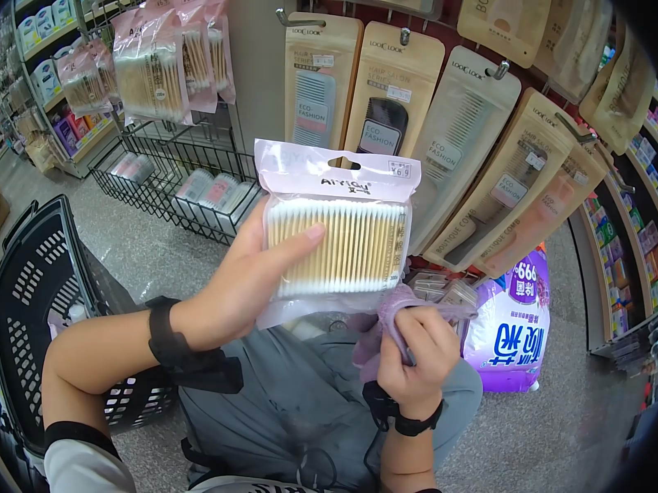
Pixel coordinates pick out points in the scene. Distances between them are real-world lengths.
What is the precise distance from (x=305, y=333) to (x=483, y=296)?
1.410ft

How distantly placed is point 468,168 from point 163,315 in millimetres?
310

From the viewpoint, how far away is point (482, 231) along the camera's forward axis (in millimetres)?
282

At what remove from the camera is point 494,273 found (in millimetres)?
354

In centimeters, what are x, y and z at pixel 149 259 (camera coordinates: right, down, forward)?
(-57.7, 4.5, 66.5)

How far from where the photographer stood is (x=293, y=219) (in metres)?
0.184

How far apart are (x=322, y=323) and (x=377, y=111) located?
51.7 centimetres

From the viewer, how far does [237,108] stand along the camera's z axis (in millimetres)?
293

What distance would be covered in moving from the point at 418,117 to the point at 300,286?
7.14 inches

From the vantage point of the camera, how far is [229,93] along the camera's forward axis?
0.823ft

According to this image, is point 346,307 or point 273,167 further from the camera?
point 346,307

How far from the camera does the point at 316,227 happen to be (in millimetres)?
184

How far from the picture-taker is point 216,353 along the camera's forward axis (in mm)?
193

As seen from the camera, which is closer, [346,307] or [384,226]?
[384,226]

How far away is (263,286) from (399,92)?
19.5cm

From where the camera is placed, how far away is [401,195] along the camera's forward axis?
211 mm

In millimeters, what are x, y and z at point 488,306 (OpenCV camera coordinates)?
(386, 144, 506)

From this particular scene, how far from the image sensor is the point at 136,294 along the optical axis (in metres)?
0.604

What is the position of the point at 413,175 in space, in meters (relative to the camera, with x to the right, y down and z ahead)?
(0.080, -0.066, 0.221)

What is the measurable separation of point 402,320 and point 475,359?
448 mm
